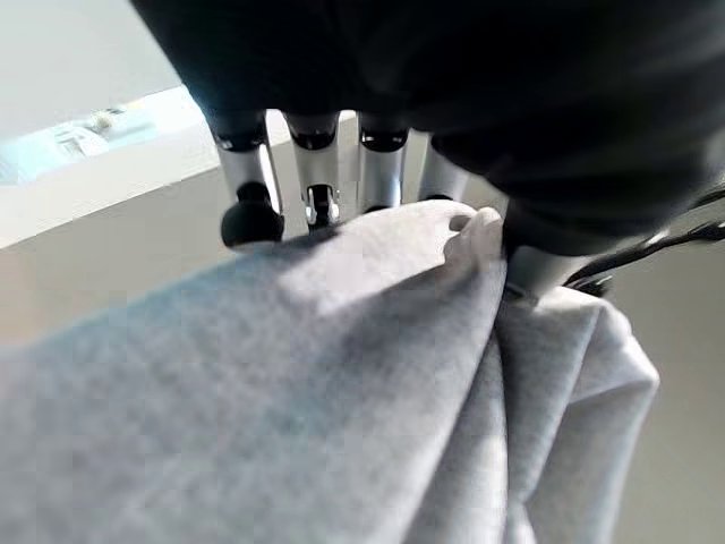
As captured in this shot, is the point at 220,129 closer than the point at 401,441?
No

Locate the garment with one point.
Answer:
[374,375]

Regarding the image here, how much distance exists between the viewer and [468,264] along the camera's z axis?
3.15 inches

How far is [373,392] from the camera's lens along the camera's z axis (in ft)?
0.208

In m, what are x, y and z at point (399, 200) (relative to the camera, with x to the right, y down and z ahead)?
(0.010, -0.033, 0.128)

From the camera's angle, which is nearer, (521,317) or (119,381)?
(119,381)

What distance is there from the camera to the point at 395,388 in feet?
0.212

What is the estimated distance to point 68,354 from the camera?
5.1 cm

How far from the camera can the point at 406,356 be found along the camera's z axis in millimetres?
68

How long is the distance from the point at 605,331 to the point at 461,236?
1.53 inches

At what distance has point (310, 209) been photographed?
14.8 centimetres

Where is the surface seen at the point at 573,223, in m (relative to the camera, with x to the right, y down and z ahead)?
(0.035, -0.012, 0.062)

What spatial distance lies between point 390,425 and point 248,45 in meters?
0.062

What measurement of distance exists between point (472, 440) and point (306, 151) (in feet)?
0.323

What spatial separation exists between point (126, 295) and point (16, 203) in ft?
0.574

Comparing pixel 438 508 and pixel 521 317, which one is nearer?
pixel 438 508

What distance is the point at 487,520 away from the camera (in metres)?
0.062

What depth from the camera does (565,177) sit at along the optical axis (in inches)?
2.02
